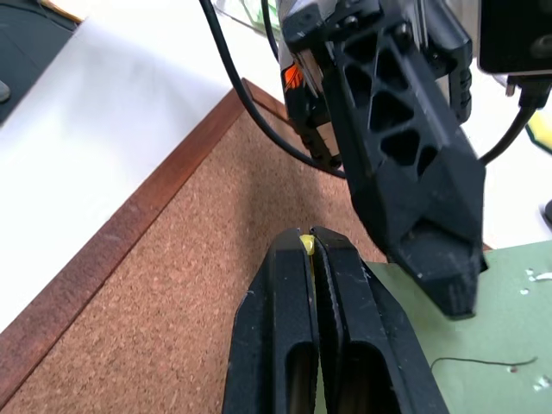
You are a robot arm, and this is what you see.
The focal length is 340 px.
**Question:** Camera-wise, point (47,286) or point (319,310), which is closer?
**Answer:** point (319,310)

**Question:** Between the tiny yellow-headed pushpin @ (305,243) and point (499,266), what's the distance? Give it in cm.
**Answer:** 5.4 cm

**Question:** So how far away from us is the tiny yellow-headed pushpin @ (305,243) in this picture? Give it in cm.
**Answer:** 8.8 cm

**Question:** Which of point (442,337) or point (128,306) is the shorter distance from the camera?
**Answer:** point (442,337)

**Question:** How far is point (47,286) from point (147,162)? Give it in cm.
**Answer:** 9.2 cm

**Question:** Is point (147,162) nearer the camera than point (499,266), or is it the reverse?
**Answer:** point (499,266)

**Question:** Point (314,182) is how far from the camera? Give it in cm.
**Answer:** 26.0 cm

